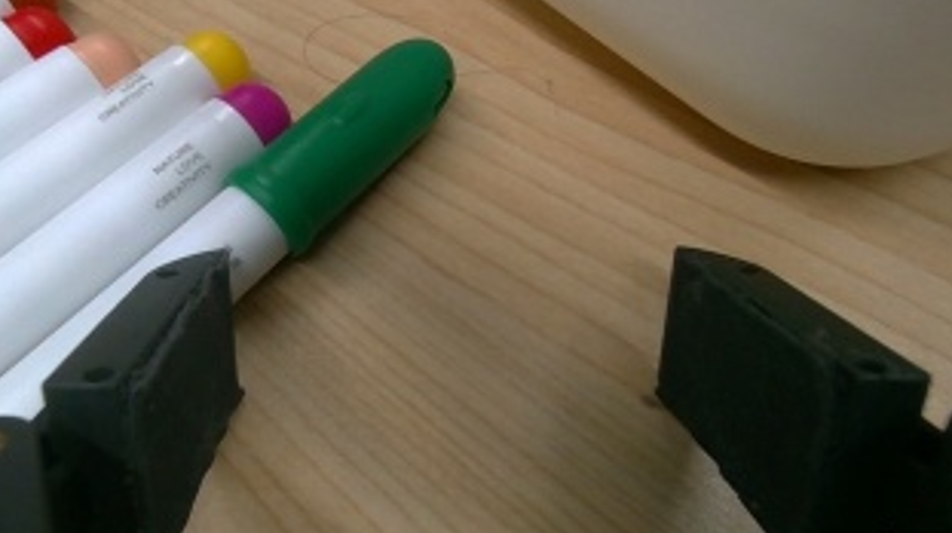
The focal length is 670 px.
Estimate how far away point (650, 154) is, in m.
0.128
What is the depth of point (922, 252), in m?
0.118
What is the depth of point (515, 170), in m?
0.127
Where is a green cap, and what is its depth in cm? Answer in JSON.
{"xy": [353, 136], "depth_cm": 11.5}
